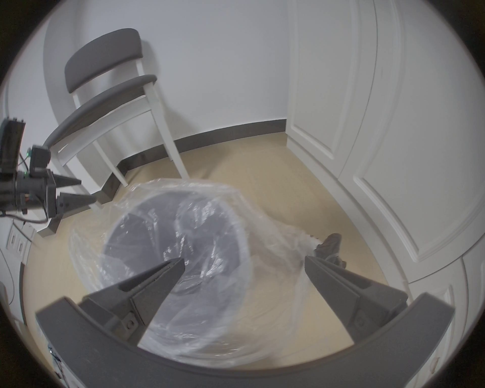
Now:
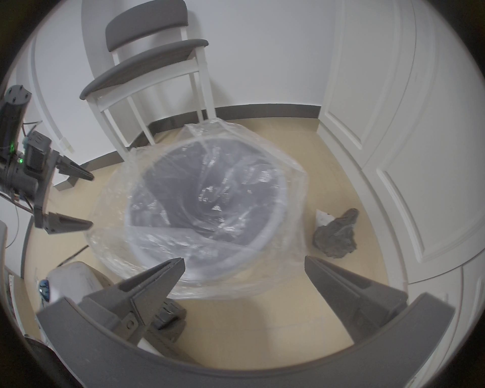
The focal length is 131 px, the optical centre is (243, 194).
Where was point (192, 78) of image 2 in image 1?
[152, 114]
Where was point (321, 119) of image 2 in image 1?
[288, 133]
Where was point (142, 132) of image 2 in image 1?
[112, 174]
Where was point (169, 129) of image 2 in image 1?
[140, 165]
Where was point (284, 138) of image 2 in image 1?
[254, 159]
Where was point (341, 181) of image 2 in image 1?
[319, 193]
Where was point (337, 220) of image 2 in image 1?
[318, 248]
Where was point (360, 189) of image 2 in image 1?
[339, 197]
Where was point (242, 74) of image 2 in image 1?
[203, 100]
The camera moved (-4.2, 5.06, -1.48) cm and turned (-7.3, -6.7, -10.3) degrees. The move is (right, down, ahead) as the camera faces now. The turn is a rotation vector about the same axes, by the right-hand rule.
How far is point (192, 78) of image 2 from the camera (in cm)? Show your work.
Match in image 1: (152, 114)
Lens distortion: too large to triangulate
Estimated depth ≈ 50.8 cm
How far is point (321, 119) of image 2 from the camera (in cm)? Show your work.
Match in image 1: (288, 133)
Lens distortion: too large to triangulate
Estimated depth ≈ 55.9 cm
